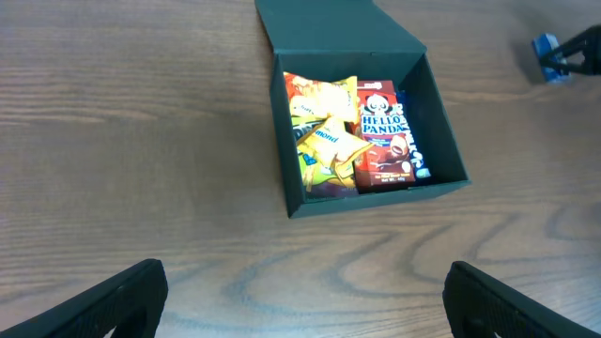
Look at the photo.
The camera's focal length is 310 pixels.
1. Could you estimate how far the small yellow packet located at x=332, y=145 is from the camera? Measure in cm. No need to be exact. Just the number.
34
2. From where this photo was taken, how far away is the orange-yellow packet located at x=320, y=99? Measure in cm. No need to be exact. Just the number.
36
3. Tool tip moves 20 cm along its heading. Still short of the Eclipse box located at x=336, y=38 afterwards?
Yes
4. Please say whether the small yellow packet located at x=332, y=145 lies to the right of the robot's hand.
Yes
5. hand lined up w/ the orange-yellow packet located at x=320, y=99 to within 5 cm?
Yes
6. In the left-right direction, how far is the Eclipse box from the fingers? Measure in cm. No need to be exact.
right by 4
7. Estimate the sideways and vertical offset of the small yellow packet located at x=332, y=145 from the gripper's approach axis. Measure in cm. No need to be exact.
right by 3; down by 5
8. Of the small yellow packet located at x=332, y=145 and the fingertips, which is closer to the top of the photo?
The small yellow packet located at x=332, y=145
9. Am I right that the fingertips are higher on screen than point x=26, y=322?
Yes
